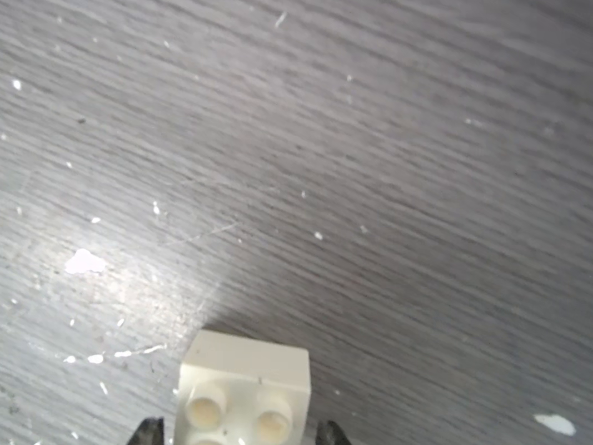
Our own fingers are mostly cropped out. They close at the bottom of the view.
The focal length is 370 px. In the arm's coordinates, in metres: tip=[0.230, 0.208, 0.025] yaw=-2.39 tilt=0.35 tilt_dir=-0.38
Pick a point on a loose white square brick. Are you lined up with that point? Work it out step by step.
Loose white square brick: at (244, 369)
Where the gripper would land: (275, 441)
Offset right in the picture ~ -0.007 m
Offset up in the picture ~ 0.020 m
Picture right, in the arm's axes = (cos(yaw), sin(yaw)) = (cos(-2.39), sin(-2.39)) = (-0.731, -0.683)
Picture up, in the arm's axes = (-sin(yaw), cos(yaw)) = (0.683, -0.731)
Move = offset right * picture right + offset up * picture up = -0.007 * (-0.731, -0.683) + 0.020 * (0.683, -0.731) = (0.019, -0.010) m
New position = tip + move = (0.230, 0.208) + (0.019, -0.010) = (0.249, 0.198) m
Distance to move = sqrt(0.019**2 + (-0.010)**2) = 0.021 m
Lined up (within 0.02 m)? 0.021 >= 0.02, so no
